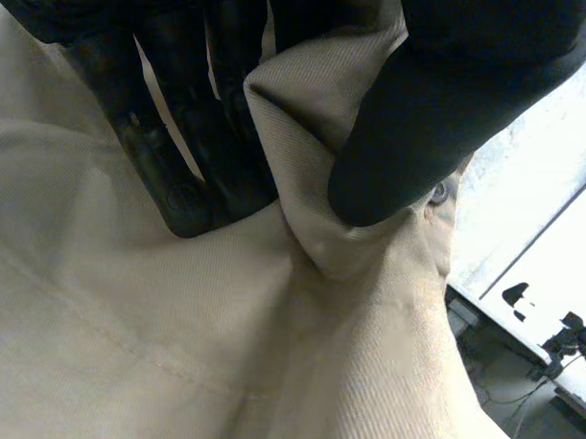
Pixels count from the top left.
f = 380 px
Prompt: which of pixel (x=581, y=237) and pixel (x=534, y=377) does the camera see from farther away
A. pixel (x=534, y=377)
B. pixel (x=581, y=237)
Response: B

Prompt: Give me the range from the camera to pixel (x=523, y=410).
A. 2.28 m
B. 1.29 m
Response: B

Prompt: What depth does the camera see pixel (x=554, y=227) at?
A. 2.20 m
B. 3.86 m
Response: A

